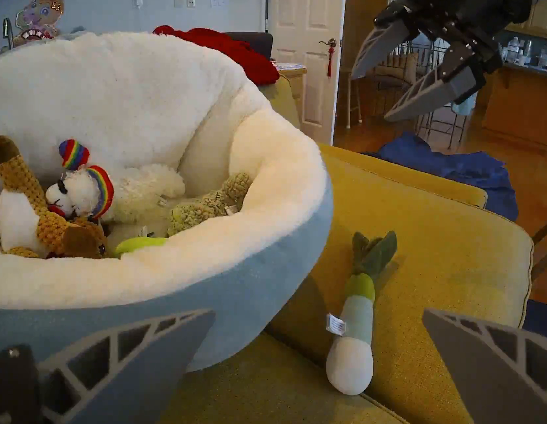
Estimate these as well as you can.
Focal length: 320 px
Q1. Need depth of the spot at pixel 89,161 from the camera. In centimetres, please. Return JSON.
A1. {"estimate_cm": 37.1}

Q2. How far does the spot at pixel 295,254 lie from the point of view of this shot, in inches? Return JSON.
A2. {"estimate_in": 10.9}

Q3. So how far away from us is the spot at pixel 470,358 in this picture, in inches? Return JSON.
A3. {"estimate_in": 2.9}

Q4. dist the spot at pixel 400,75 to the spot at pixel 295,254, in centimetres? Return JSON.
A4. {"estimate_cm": 335.6}

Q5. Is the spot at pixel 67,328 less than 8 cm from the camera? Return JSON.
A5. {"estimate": false}

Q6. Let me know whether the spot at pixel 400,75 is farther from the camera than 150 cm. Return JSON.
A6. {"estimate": true}

